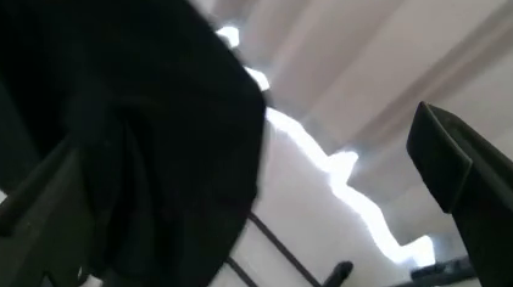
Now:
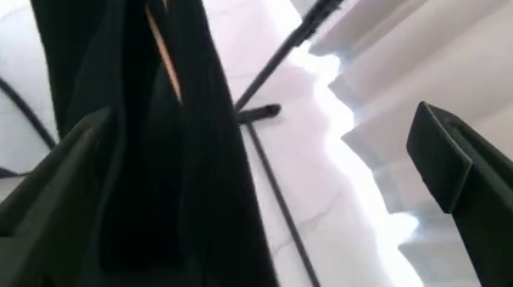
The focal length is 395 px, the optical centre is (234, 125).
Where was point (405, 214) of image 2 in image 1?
[340, 150]
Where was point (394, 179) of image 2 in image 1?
[319, 121]
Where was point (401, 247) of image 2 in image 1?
[349, 181]
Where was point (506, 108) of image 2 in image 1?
[388, 16]
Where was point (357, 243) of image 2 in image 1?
[308, 194]
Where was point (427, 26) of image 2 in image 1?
out of view
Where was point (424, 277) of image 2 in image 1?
[378, 201]
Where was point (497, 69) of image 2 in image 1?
out of view
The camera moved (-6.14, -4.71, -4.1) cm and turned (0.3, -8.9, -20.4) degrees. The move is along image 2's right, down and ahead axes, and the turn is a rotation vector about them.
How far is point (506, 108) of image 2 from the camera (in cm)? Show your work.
Match in image 1: (388, 16)
Lens distortion: small
Corrected for the turn = (388, 16) rotated by (-0.3, 8.9, 20.4) degrees = (494, 86)
Disparity in y = 86 - 108 = -22 px
Pixels from centre = 86 - 125 = -39 px
Depth = (focal length × move down - pixels from centre × move ahead) / disparity = (395 × (-4.71) - (-39) × (-4.1)) / (-22) = (-1860.45 - 159.9) / (-22) = -2020.35 / (-22) = 91.8 cm
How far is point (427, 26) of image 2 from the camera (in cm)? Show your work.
Match in image 1: out of view, so can't triangulate
Depth by eye ≈ 103.4 cm
